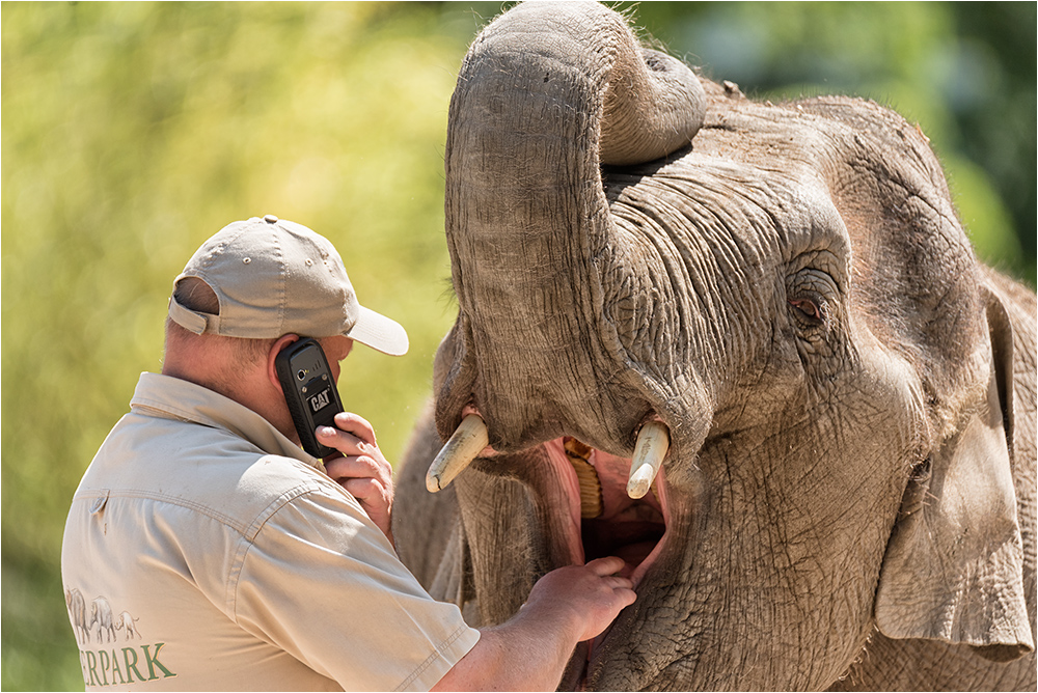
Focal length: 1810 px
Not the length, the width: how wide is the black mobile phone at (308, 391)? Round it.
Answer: 5 cm
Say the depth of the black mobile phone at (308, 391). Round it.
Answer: 194 cm
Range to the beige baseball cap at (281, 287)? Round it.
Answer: 193 cm
